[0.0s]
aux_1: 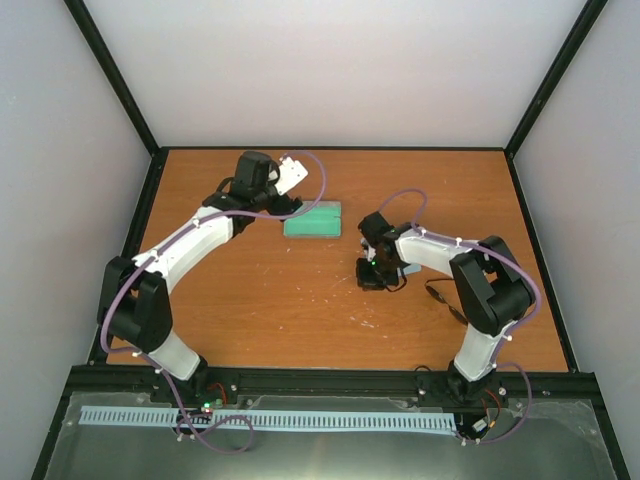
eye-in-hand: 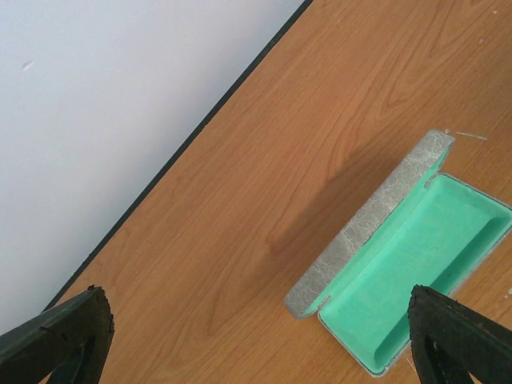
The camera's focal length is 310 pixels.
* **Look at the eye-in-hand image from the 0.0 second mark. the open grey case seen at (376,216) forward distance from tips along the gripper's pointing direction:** 4.3 inches
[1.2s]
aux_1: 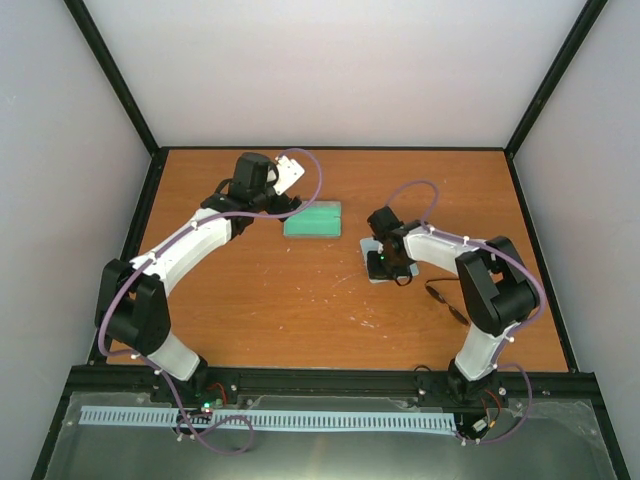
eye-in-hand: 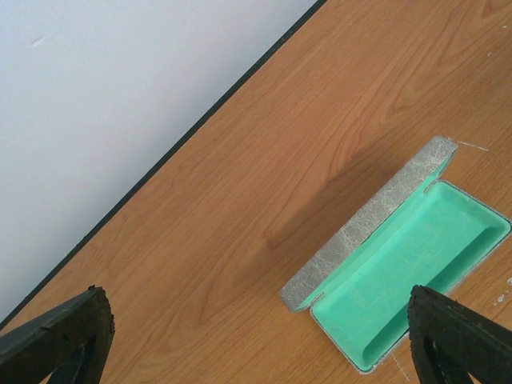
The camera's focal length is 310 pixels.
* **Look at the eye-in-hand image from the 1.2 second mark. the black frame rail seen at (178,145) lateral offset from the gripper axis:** 4.6 inches to the left
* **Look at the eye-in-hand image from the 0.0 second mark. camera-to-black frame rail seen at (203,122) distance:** 18.3 inches
